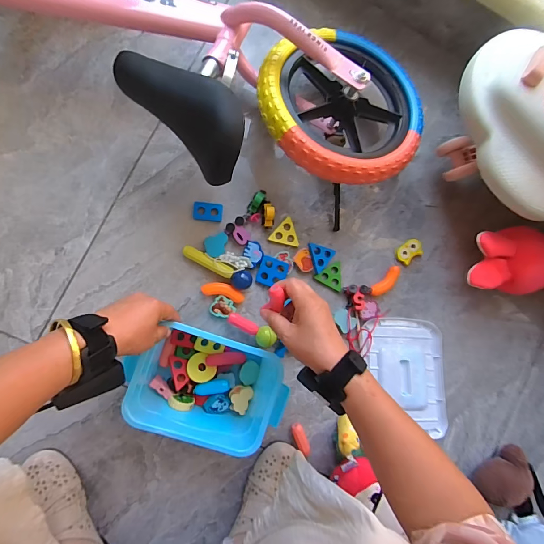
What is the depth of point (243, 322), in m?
0.54
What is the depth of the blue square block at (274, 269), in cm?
56.6
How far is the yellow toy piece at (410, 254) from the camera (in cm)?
60.2
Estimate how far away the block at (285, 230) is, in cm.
57.2
